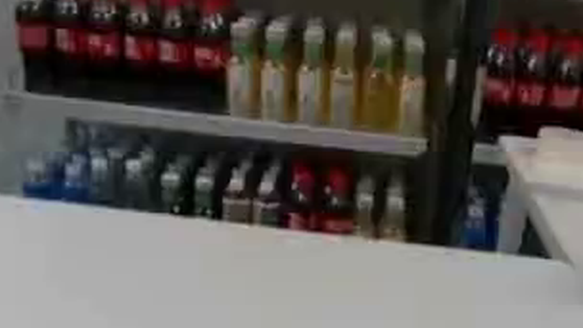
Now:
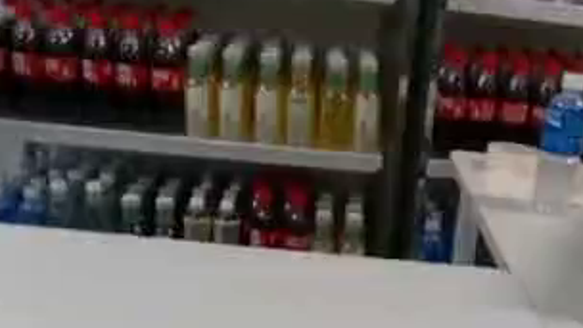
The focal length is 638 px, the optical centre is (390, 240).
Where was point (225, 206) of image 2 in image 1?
[265, 187]
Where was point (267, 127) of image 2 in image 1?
[309, 108]
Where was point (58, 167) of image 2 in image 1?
[99, 145]
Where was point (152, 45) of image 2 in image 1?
[194, 21]
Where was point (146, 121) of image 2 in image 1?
[188, 100]
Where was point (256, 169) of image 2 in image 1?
[297, 151]
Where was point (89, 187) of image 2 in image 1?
[129, 165]
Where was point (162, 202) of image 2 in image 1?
[201, 182]
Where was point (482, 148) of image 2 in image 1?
[533, 133]
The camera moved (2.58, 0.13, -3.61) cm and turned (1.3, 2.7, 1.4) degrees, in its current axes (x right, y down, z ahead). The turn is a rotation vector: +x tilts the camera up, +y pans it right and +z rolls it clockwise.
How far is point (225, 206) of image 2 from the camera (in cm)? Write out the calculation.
In image 1: (265, 187)
Lens distortion: small
Without the rotation = (265, 187) rotated by (-1.3, -2.7, -1.4) degrees = (233, 205)
Parallax in x = 233 − 225 = 8 px, too small to triangulate
Depth ≈ 143.4 cm
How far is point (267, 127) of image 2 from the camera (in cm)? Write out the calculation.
In image 1: (309, 108)
Lens distortion: small
Without the rotation = (309, 108) rotated by (-1.3, -2.7, -1.4) degrees = (276, 125)
Parallax in x = 276 − 267 = 9 px, too small to triangulate
Depth ≈ 138.3 cm
